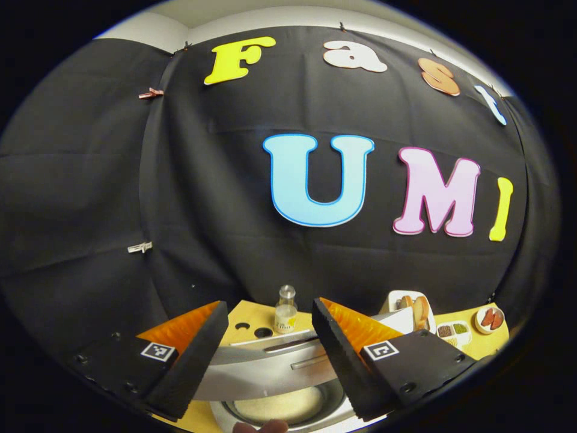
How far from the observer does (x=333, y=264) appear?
0.574 meters

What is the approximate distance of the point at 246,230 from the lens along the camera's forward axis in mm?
605

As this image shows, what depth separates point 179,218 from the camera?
0.631 meters

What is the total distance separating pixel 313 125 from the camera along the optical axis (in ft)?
1.718

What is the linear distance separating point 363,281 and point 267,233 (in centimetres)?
36.2

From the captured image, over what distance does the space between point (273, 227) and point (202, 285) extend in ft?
1.368

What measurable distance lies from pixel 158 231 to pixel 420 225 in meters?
0.925

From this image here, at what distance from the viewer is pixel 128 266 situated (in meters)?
0.517

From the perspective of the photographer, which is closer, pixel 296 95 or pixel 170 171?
pixel 296 95

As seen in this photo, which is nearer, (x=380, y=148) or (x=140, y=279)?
(x=380, y=148)

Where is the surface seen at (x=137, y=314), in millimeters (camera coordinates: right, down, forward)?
(-607, 469, 511)

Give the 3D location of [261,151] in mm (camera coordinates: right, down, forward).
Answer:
(-79, -228, 562)

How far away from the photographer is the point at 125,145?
0.475 metres

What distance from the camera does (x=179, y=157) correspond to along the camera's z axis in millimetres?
584

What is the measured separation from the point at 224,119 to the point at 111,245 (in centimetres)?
65.0

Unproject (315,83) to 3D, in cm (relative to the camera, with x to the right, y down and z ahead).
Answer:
(10.6, -50.2, 49.3)

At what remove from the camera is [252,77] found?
1.700 ft

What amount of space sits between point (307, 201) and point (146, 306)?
808mm

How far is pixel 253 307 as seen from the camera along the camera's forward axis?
616mm

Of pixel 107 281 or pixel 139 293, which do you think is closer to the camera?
pixel 107 281

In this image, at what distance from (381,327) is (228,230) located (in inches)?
22.52
